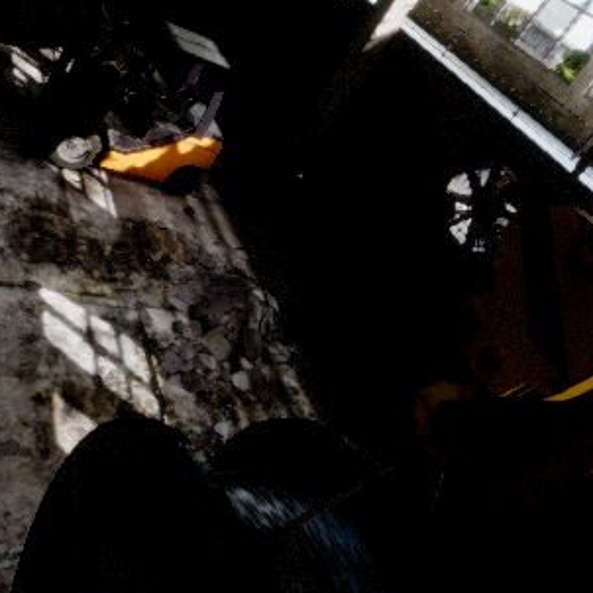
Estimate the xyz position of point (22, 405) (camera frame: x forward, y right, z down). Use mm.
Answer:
(6281, -2502, 922)

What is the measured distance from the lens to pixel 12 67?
10.6 m

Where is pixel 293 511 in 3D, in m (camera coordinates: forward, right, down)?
(2.81, 0.00, 0.84)

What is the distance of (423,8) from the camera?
14.5 metres

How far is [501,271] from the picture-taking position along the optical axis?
6.38 ft

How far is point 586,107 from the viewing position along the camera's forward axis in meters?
11.1

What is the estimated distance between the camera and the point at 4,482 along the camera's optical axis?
5.72 m

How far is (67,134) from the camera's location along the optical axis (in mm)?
8893

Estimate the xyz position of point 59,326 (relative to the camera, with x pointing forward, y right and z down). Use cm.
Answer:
(717, -254, 25)

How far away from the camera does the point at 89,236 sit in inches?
335

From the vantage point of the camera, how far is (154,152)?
9.66 m

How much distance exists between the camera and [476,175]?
42.6ft

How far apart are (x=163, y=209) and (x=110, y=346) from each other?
324 centimetres
